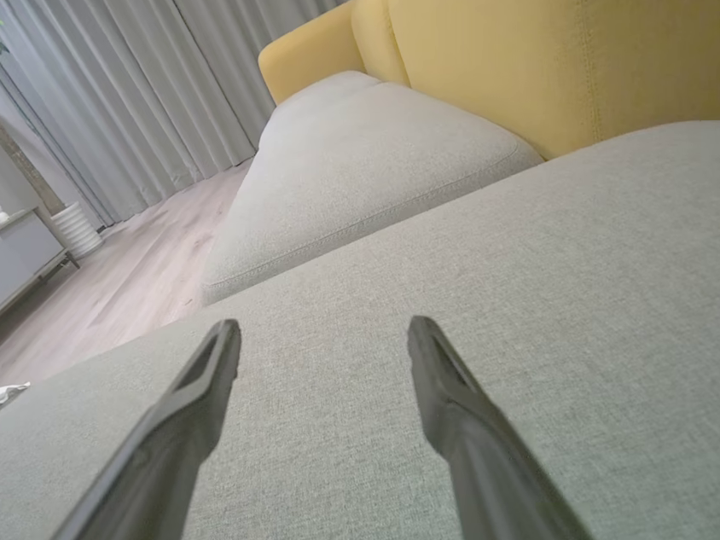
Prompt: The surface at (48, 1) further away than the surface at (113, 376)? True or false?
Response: true

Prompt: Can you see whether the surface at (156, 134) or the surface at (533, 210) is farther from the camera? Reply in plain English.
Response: Of the pair the surface at (156, 134) and the surface at (533, 210), the one farther out is the surface at (156, 134).

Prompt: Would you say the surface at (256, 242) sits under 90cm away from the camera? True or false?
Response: true

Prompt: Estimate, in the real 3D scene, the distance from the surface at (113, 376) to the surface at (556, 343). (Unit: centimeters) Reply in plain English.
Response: From the surface at (113, 376) to the surface at (556, 343) it is 39.1cm.

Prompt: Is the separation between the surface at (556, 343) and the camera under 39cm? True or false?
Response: true

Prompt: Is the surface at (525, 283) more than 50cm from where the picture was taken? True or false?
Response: false

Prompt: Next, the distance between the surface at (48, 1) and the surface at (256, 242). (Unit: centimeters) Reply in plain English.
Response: A straight line from the surface at (48, 1) to the surface at (256, 242) would be 376.5cm long.

